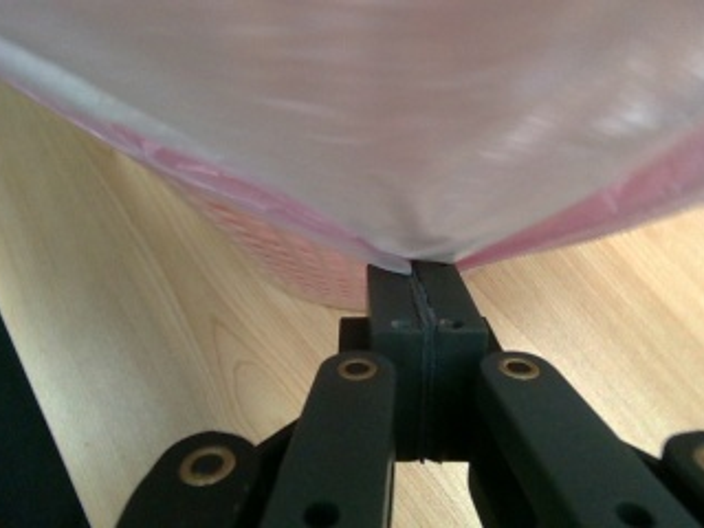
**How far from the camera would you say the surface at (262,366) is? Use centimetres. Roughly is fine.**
26

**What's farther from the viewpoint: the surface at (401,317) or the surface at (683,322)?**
surface at (683,322)

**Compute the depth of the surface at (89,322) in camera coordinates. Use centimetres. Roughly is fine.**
27

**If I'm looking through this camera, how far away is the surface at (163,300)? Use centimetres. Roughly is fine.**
28

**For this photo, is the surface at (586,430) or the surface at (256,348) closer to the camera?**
surface at (586,430)

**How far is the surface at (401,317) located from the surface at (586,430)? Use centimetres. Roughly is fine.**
4

